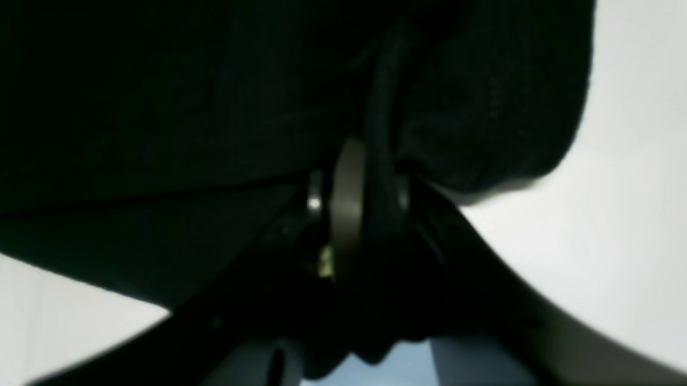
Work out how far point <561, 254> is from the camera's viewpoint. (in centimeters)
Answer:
13.1 centimeters
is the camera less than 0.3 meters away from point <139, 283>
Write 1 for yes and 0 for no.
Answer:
1
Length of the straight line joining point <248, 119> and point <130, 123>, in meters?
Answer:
0.055 meters
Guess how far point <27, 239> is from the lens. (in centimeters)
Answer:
15.5 centimeters
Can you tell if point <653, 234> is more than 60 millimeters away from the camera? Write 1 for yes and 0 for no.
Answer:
1
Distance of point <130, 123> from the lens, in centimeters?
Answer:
15.6 centimeters
